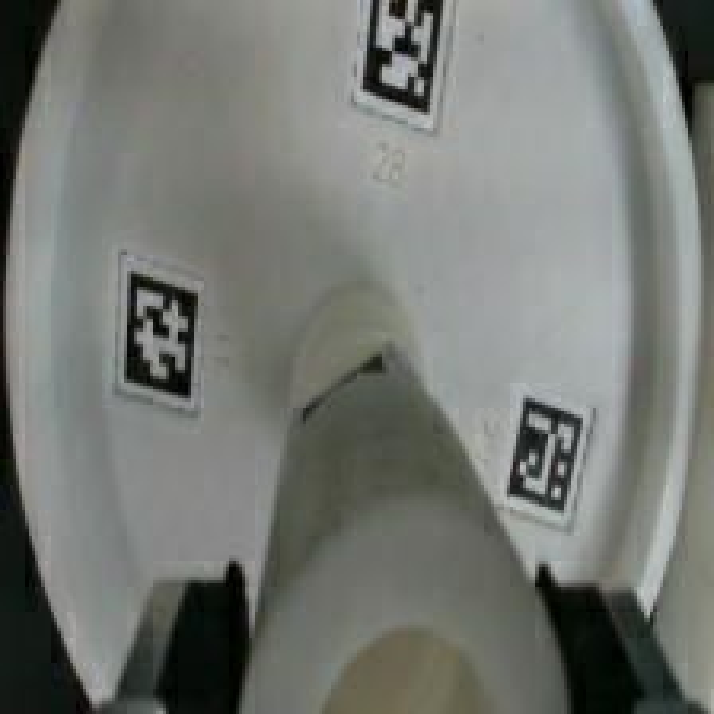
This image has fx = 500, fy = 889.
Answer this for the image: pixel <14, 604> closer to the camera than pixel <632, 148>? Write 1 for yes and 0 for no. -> 0
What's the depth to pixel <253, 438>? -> 6.3 inches.
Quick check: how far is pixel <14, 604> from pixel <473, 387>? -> 6.3 inches.
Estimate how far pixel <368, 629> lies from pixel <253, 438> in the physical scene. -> 3.9 inches.
